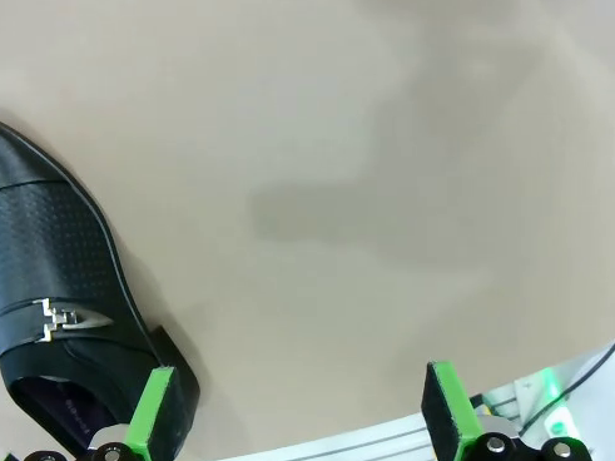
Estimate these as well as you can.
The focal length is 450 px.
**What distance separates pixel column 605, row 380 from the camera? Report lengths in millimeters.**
391 mm

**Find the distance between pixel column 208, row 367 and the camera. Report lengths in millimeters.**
311 mm

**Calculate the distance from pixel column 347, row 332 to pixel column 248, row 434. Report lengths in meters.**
0.126 m

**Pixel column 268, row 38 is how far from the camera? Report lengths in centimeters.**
23.0 cm

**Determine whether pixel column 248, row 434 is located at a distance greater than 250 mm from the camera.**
yes

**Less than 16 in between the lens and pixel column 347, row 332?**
yes

